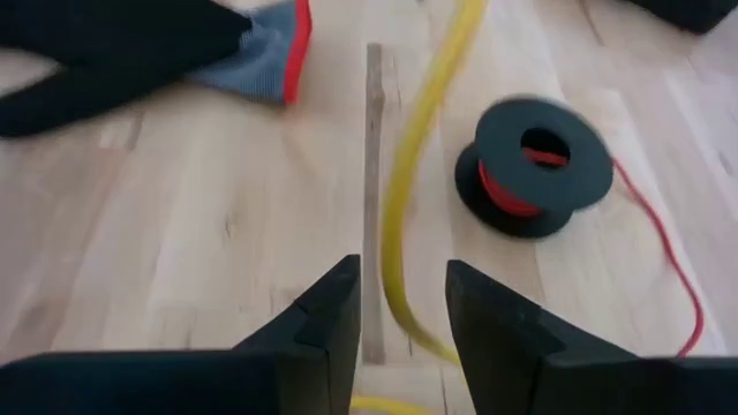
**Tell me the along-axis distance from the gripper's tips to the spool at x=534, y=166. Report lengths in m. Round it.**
0.07 m forward.

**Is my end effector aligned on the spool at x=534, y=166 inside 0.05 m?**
No.

